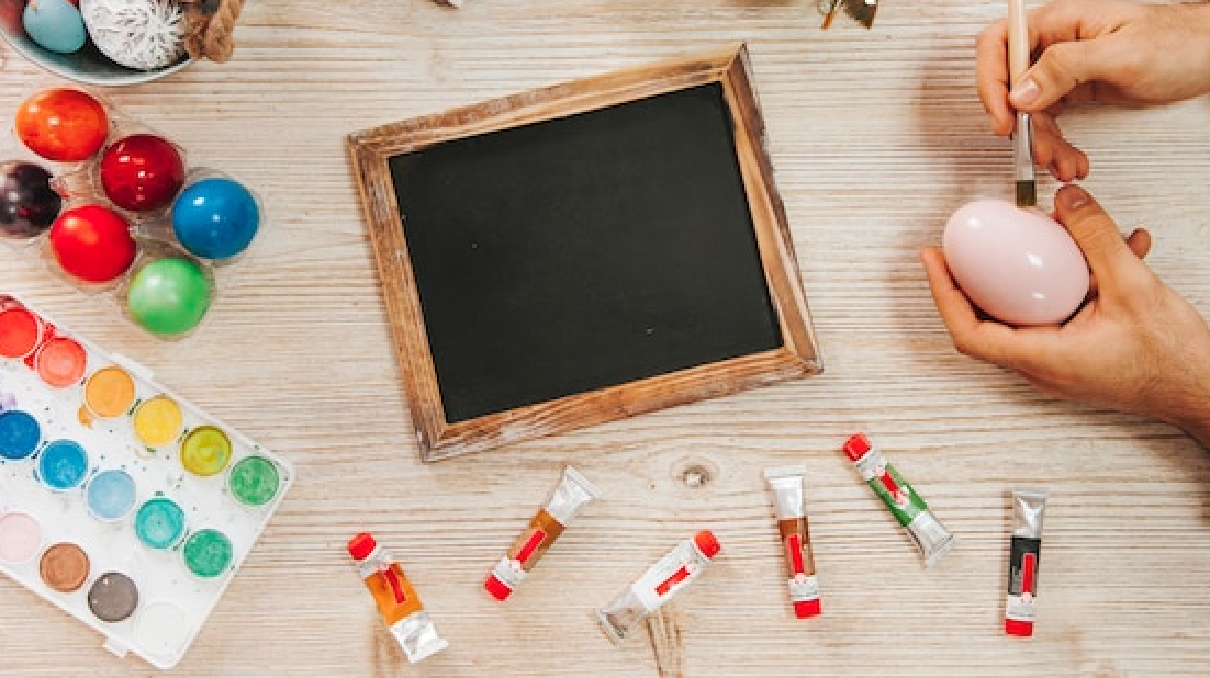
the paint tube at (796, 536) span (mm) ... 80
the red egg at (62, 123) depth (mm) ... 750
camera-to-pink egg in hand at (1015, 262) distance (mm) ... 709
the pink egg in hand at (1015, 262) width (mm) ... 55
